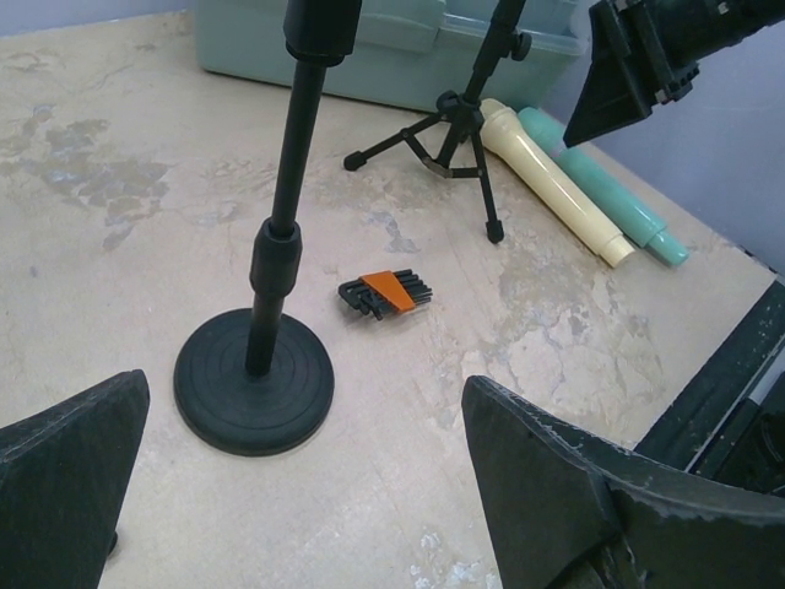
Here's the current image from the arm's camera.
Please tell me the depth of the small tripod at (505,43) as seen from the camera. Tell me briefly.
It's 0.434 metres away.

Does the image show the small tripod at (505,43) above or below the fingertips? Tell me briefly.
The small tripod at (505,43) appears above the fingertips in the image.

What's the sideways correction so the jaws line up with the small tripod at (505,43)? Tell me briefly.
0.152 metres to the right, approximately.

